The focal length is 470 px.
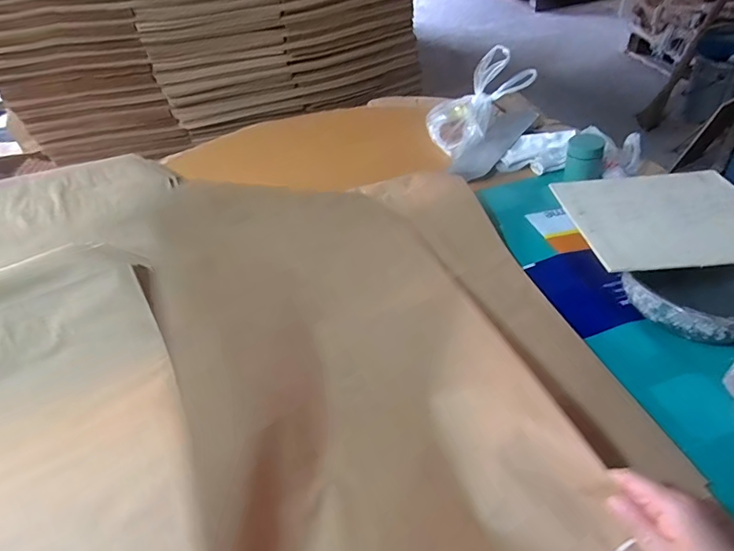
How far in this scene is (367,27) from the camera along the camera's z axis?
1.381 metres

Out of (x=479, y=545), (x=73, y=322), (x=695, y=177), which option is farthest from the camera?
(x=695, y=177)

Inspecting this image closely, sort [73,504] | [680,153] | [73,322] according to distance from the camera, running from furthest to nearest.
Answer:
[680,153] → [73,322] → [73,504]

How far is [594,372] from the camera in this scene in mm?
556

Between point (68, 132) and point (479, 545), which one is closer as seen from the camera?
point (479, 545)

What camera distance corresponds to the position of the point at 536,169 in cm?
94.8

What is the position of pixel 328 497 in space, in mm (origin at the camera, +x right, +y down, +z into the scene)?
(-32, 190, 406)

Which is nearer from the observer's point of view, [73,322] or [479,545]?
[479,545]

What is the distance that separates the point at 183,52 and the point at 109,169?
2.199ft

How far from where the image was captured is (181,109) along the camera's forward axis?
53.83 inches

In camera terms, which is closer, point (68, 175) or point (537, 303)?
point (537, 303)

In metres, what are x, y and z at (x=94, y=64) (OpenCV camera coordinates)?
(-0.702, -0.549, 1.268)

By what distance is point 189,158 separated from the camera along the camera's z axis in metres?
1.189

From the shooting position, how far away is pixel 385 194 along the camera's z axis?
0.815 metres

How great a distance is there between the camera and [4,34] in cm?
116.9

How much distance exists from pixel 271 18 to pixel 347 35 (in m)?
0.219

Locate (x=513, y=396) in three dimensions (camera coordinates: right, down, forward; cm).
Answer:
(14.8, 12.1, 45.9)

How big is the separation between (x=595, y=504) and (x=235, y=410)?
1.062 ft

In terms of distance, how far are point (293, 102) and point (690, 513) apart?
1.420m

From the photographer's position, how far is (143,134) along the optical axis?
1.394 meters

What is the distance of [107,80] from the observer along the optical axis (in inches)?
51.16

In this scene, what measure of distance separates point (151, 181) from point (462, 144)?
2.047 ft

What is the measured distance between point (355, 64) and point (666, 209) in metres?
1.059
